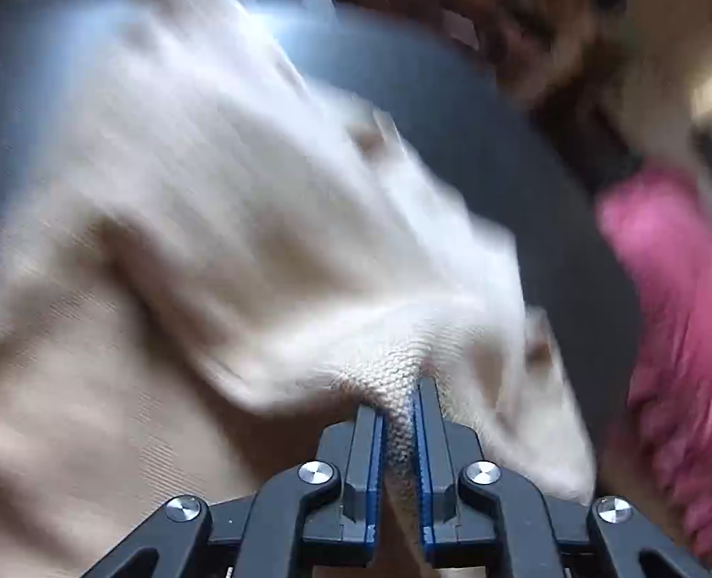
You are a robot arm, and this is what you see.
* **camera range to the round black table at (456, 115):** 45 centimeters
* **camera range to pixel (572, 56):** 171 centimeters
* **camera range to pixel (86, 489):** 13 centimeters
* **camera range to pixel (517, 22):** 127 centimeters
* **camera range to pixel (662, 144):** 206 centimeters
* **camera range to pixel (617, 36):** 188 centimeters
